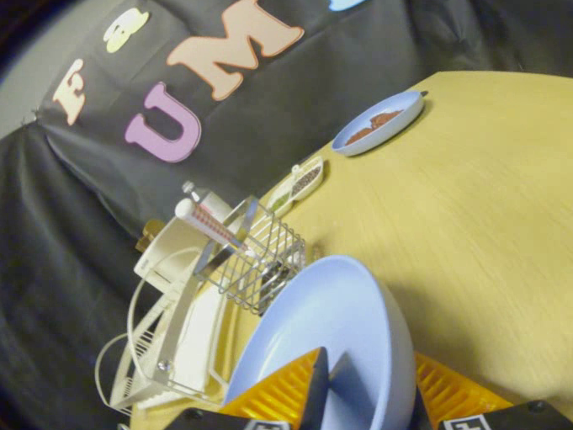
depth from camera for pixel (390, 121)
402 mm

Quick one: pixel (434, 236) or pixel (341, 145), which is farther out from the camera?
pixel (341, 145)

Pick the farther one: pixel (519, 331) or pixel (311, 59).
pixel (311, 59)

Estimate the camera's range to pixel (224, 121).
888 mm

what depth is pixel (552, 248) at
108 mm

